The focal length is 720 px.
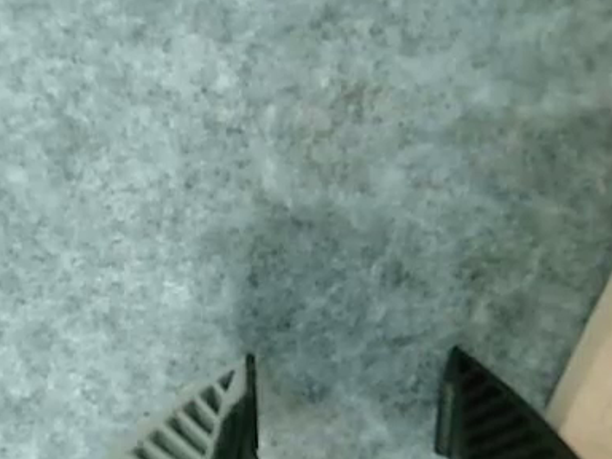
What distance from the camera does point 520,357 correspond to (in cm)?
11.2

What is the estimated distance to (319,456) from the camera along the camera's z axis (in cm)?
11.7

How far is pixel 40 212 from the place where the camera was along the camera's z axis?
0.11 m

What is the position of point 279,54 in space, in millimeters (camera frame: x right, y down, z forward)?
(-4, -25, 107)

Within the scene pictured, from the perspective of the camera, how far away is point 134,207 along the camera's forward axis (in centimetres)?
11.2

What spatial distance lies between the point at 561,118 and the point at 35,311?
0.09m

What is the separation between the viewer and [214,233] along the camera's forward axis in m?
0.11

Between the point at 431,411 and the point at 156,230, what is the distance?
0.05m

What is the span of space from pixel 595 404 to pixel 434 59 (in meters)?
0.06

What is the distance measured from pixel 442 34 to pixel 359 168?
0.02m

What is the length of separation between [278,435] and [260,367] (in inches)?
0.47

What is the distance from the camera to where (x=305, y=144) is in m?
0.11

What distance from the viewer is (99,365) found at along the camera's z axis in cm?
11.7

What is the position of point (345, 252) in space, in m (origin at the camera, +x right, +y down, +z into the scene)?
(0.006, 0.004, 0.111)

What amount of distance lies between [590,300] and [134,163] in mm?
73

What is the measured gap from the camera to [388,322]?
0.369ft

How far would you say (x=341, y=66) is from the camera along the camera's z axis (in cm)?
10.7

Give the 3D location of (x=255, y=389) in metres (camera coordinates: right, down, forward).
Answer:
(-0.008, 0.025, 0.111)
